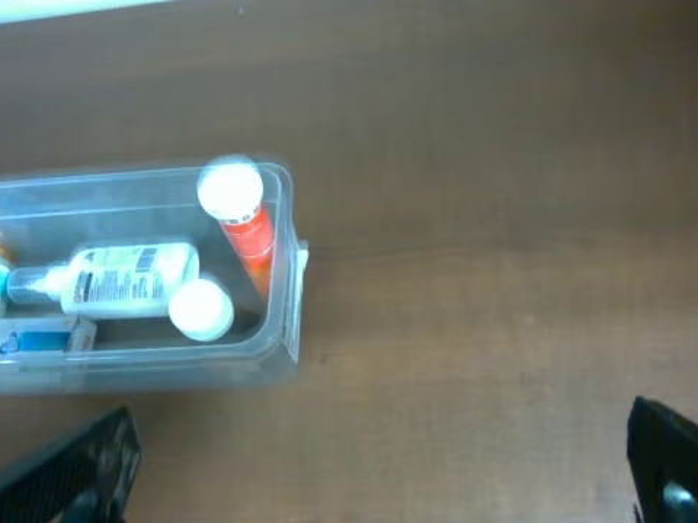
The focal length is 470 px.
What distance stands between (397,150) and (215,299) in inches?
9.78

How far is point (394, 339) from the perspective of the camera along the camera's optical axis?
34.4 cm

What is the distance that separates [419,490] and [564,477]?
0.091 meters

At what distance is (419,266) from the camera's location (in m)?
0.371

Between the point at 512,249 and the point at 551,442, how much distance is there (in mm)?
145

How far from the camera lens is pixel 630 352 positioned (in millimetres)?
320

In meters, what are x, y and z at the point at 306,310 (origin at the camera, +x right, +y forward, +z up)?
(-0.032, 0.364, -0.037)

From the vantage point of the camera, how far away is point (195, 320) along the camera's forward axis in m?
0.245

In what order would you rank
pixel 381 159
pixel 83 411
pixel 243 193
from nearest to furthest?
pixel 243 193
pixel 83 411
pixel 381 159

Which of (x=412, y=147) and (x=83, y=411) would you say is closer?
(x=83, y=411)

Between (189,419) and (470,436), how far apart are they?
193mm

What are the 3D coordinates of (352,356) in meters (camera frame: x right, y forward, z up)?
(0.003, 0.342, -0.069)

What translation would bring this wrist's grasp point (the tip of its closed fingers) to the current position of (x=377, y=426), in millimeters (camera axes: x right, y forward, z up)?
(17, 222, -76)

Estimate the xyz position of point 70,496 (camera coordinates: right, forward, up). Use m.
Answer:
(-0.044, 0.076, -0.037)

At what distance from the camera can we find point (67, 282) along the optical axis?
1.182 ft

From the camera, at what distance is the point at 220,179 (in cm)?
25.5

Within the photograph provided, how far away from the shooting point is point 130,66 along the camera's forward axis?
54.0 cm

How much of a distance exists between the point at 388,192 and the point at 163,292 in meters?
0.199

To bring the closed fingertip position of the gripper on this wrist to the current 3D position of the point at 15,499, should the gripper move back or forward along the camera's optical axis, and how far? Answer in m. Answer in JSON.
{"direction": "back", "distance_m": 0.031}

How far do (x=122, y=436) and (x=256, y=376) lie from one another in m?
0.224

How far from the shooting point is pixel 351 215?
0.402 meters

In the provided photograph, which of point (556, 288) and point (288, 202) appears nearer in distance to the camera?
point (288, 202)

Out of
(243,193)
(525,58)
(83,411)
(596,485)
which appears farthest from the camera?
(525,58)

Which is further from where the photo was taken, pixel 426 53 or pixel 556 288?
pixel 426 53

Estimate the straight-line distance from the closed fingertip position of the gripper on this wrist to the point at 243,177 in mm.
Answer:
189

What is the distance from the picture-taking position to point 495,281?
1.173ft

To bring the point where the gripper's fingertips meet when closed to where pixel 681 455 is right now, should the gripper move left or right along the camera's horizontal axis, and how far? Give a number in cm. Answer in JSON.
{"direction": "right", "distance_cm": 5.2}
